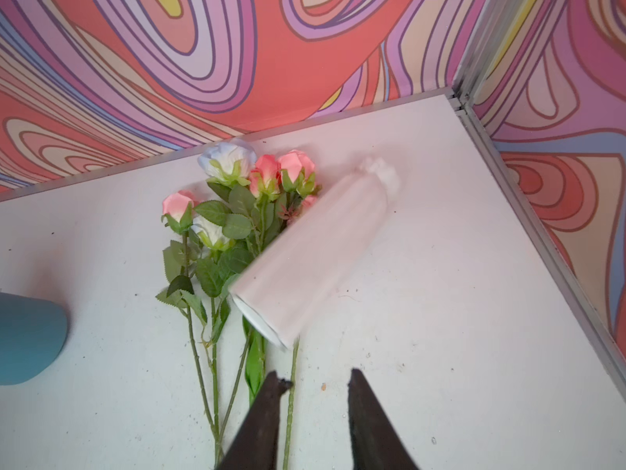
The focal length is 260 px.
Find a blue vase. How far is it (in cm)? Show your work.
Position in the image: (8, 331)
Opposite edges: (8, 293), (8, 384)
Apparent span = 384 − 293 = 91 px
Actual span ≈ 11.0 cm
Distance = focal length × actual span ÷ apparent span = 260 × 11.0 ÷ 91 = 31.4 cm
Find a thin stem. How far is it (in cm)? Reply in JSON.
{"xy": [248, 343], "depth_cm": 32.7}
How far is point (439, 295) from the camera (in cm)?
34.6
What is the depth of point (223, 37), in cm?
37.2
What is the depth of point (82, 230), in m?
0.440
